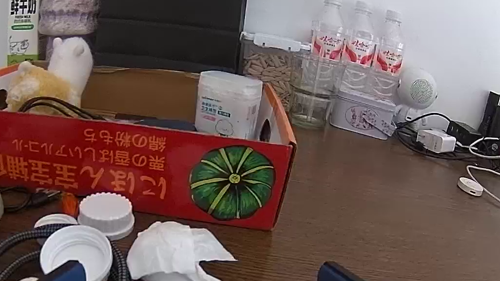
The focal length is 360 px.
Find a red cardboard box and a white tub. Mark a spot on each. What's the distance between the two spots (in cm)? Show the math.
Red cardboard box: pixel (105, 168), depth ≈ 25.4 cm
White tub: pixel (227, 109), depth ≈ 36.8 cm
Difference across the image ≈ 11.4 cm
Depth difference = 36.8 - 25.4 = 11.4 cm
Total distance = sqrt(difference across the image^2 + depth difference^2) = sqrt(11.4^2 + 11.4^2) = 16.1 cm
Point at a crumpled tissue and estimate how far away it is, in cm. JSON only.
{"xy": [188, 265], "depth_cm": 19.1}
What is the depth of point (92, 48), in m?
0.643
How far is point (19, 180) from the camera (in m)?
0.266
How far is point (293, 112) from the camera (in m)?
0.545
